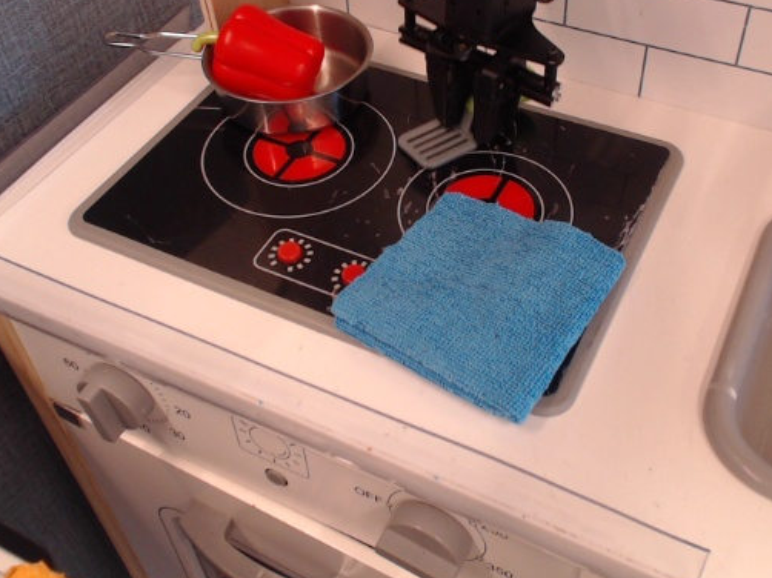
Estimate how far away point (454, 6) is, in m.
0.47
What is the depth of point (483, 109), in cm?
49.2
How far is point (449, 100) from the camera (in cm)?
51.3
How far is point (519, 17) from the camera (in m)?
0.48
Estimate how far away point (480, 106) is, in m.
0.49
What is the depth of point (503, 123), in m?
0.52
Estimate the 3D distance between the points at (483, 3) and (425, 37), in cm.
5.9
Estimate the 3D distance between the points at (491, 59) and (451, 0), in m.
0.04
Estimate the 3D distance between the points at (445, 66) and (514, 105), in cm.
4.5
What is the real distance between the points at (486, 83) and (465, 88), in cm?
4.3
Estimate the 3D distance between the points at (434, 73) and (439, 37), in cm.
1.9
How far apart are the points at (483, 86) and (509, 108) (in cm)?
3.5
